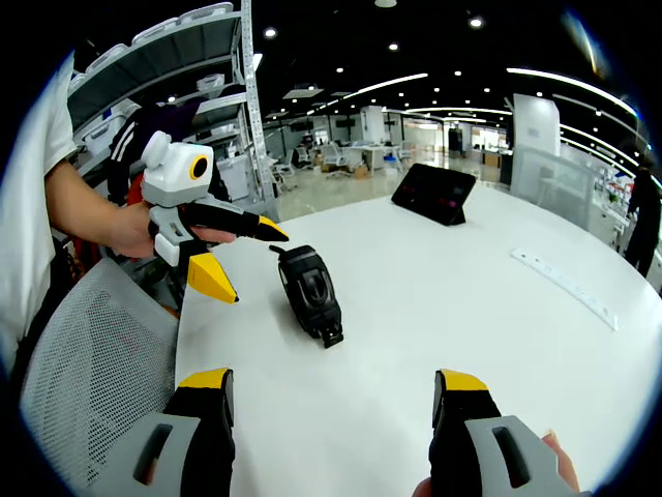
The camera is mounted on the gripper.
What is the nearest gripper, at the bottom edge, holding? Nothing; its jaws are open and empty.
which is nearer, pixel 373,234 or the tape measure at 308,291 The tape measure at 308,291
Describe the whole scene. A white table stands in a large, bright office-like space with a dark ceiling and strip lights. On it are a black handheld device, a dark tablet-like object on a stand and a thin white strip, while a person on the left holds a white, black and yellow gripper near the device. Metal shelves are on the left, and desks and chairs are in the background.
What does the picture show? A fisheye view of a white table with a few objects on it, with gripper jaws at the bottom and another hand-held gripper at the left.
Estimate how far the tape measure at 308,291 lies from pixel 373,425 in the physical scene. About 14.0 centimeters
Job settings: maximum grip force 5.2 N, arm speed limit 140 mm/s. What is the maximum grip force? 5.2 N
